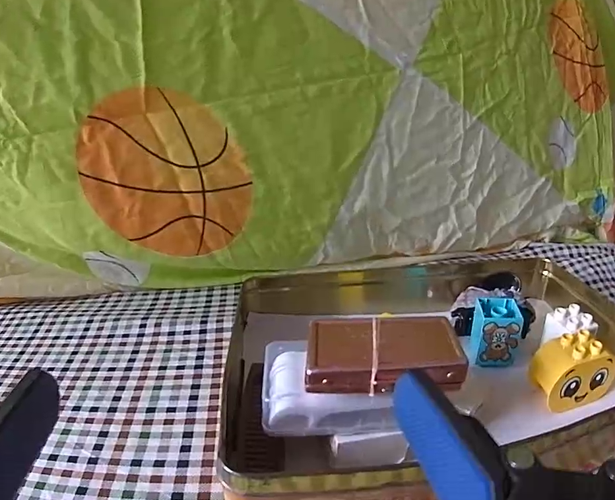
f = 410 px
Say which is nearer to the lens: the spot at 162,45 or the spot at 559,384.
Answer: Of the spot at 162,45 and the spot at 559,384, nearest the camera position is the spot at 559,384.
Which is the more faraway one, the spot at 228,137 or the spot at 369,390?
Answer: Of the spot at 228,137 and the spot at 369,390, the one farther from the camera is the spot at 228,137.
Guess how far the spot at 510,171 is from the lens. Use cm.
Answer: Looking through the camera, the spot at 510,171 is about 43.2 cm away.
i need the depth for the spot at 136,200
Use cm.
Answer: Seen from the camera, the spot at 136,200 lies at a depth of 33.0 cm.
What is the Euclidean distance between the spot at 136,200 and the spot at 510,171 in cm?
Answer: The distance of the spot at 136,200 from the spot at 510,171 is about 40.9 cm.
